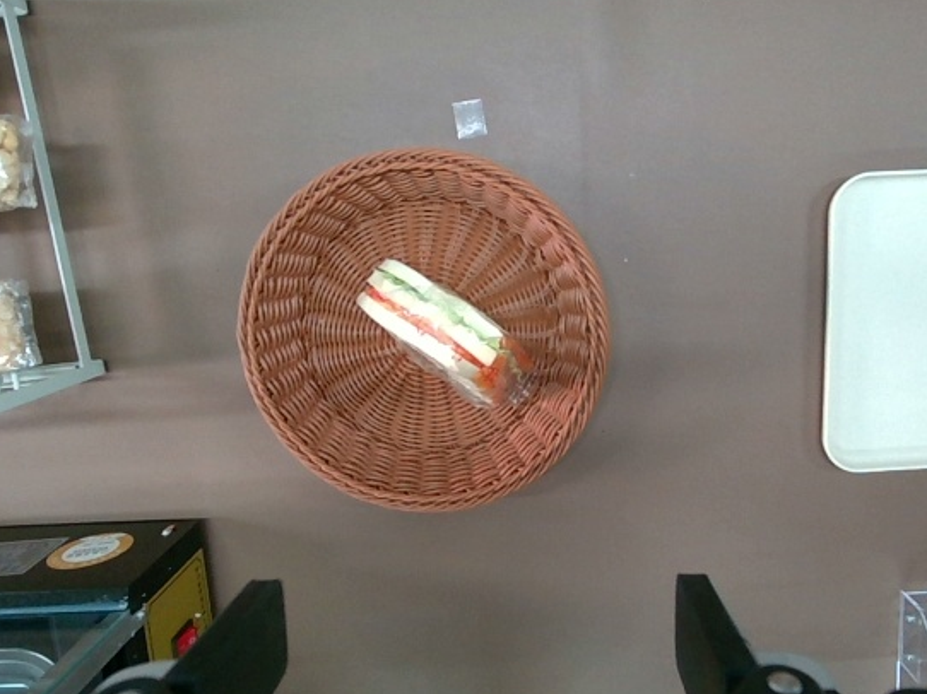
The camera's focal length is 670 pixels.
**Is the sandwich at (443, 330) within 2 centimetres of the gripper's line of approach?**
No.

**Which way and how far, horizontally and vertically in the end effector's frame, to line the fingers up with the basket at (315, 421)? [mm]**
Move the gripper 164 millimetres left and 80 millimetres down.

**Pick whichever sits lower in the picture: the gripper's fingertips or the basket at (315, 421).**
In the picture, the gripper's fingertips appear lower than the basket at (315, 421).

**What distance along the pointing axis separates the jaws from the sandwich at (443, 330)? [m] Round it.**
About 0.32 metres along the axis.

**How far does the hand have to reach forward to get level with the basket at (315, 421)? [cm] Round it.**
Something like 39 centimetres.

